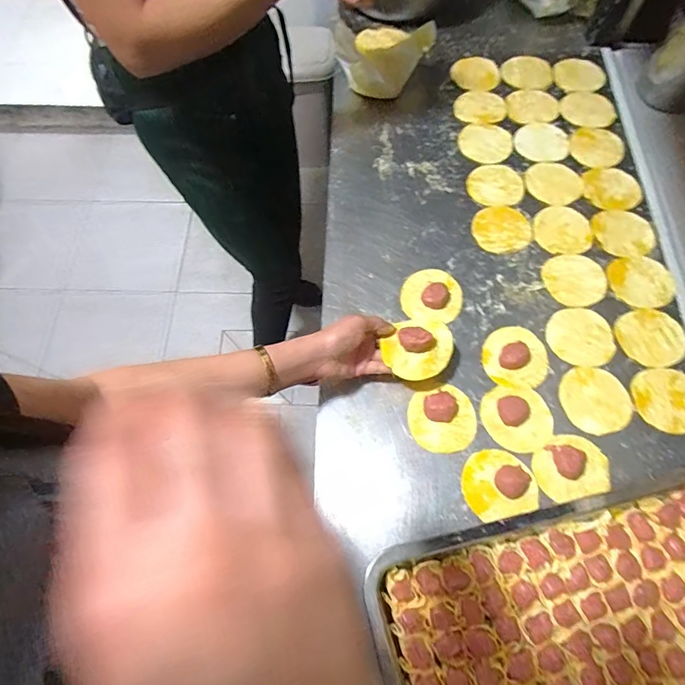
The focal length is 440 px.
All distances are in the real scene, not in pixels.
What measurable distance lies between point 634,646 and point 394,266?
0.493 m

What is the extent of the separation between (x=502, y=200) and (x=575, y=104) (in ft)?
0.806

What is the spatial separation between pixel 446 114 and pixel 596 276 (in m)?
0.358

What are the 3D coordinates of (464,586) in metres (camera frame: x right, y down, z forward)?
(0.122, 0.245, 0.445)

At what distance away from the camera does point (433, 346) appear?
52.9 cm

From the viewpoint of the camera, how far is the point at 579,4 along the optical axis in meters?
0.805

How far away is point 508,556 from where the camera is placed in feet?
1.496

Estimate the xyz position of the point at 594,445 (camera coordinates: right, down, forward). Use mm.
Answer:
(299, 122, 527)

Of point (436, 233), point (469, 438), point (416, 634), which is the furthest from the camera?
point (436, 233)

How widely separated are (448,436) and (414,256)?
0.849 feet

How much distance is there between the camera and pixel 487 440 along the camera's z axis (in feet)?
1.742

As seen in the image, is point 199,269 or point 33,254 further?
point 33,254

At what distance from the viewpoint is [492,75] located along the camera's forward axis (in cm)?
76.5

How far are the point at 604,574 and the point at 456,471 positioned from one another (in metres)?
0.170

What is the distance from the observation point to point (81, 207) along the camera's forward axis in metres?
1.770

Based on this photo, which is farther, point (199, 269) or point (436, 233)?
point (199, 269)

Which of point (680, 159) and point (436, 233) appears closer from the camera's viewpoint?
point (436, 233)

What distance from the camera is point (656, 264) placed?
62.0cm

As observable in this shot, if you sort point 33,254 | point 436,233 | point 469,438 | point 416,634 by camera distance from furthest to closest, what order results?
point 33,254 → point 436,233 → point 469,438 → point 416,634

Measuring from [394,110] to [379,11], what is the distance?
221 millimetres

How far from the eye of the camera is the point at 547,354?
57.0 centimetres

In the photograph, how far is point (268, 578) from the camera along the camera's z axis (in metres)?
0.109

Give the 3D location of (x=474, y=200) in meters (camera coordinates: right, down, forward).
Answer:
(0.199, -0.215, 0.671)
